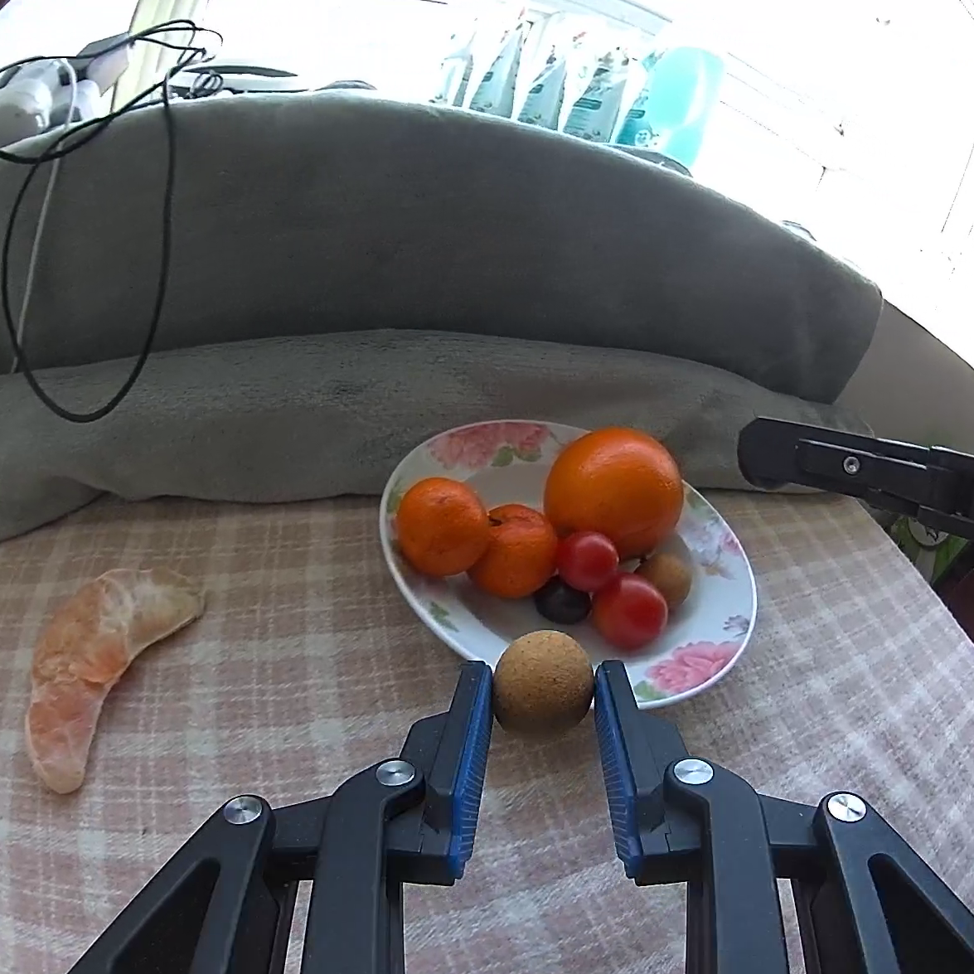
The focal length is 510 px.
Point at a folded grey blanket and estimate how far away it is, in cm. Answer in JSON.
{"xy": [390, 242], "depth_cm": 21.3}
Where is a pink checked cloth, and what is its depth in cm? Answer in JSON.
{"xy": [265, 656], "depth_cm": 17.5}
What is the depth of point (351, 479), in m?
0.240
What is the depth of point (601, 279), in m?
0.269
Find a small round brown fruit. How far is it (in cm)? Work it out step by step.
Pixel: (540, 682)
Endpoints: (543, 631), (543, 733)
Apparent size = 733 − 631 = 102 px
Actual size ≈ 2.4 cm
Distance from the camera = focal length × actual size / apparent size = 510 × 2.4 / 102 = 12.0 cm
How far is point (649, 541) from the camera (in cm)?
23.1
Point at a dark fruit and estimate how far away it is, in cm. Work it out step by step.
Pixel: (562, 602)
Endpoints: (536, 591), (586, 616)
Apparent size = √((586 − 536)² + (616 − 591)²) = 56 px
Actual size ≈ 2.4 cm
Distance from the camera = focal length × actual size / apparent size = 510 × 2.4 / 56 = 21.9 cm
